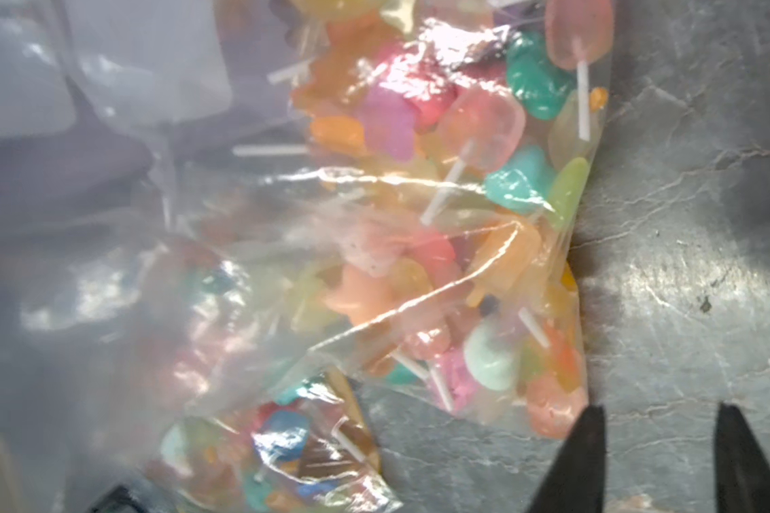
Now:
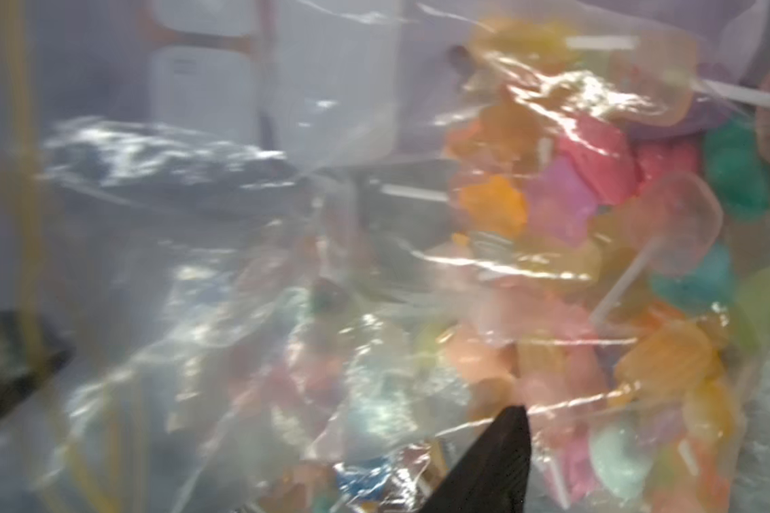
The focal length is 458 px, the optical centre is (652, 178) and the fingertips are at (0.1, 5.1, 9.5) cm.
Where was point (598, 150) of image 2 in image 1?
[416, 77]
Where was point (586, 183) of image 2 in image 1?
[410, 107]
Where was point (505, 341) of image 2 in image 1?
[366, 255]
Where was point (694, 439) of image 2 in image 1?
[540, 318]
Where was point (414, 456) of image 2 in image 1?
[330, 412]
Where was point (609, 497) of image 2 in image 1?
[486, 394]
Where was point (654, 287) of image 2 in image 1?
[485, 190]
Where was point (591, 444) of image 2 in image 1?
[465, 348]
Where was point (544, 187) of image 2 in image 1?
[375, 117]
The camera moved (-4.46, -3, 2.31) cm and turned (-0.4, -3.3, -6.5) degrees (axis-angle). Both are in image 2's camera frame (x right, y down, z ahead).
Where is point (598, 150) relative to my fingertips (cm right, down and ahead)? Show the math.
Same point in image 1: (416, 77)
Lens distortion: small
With the camera's turn undone = (416, 77) rotated by (0.4, 3.3, 6.5) degrees = (461, 52)
Disparity in x = 461 - 598 = -137 px
Pixels from centre = 461 - 652 = -191 px
Depth = (focal length · move right - pixels from centre · move ahead) / disparity = (458 · (-4.46) - (-191) · 2.31) / (-137) = (-2042.68 - (-441.21)) / (-137) = -1601.47 / (-137) = 11.7 cm
Right of the camera = (x - centre x) · depth / focal length = (598 - 652) · 11.7 / 458 = -1.4 cm
Down from the camera = (y - centre y) · depth / focal length = (150 - 178) · 11.7 / 458 = -0.7 cm
From the fingertips = (right, down, depth) - fingertips = (-1.4, -0.7, 11.7) - (0.1, 5.1, 9.5) = (-1.5, -5.8, 2.2) cm
Between the fingers? no
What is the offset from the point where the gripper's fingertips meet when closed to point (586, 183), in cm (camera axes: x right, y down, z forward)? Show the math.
Same point in image 1: (410, 107)
Lens distortion: small
With the camera's turn undone = (410, 107) rotated by (0.4, 3.3, 6.5) degrees = (452, 81)
Disparity in x = 452 - 586 = -134 px
Pixels from centre = 452 - 652 = -200 px
Depth = (focal length · move right - pixels from centre · move ahead) / disparity = (458 · (-4.46) - (-200) · 2.31) / (-134) = (-2042.68 - (-462)) / (-134) = -1580.68 / (-134) = 11.8 cm
Right of the camera = (x - centre x) · depth / focal length = (586 - 652) · 11.8 / 458 = -1.7 cm
Down from the camera = (y - centre y) · depth / focal length = (183 - 178) · 11.8 / 458 = 0.1 cm
From the fingertips = (right, down, depth) - fingertips = (-1.7, 0.1, 11.8) - (0.1, 5.1, 9.5) = (-1.8, -5.0, 2.3) cm
Between the fingers? no
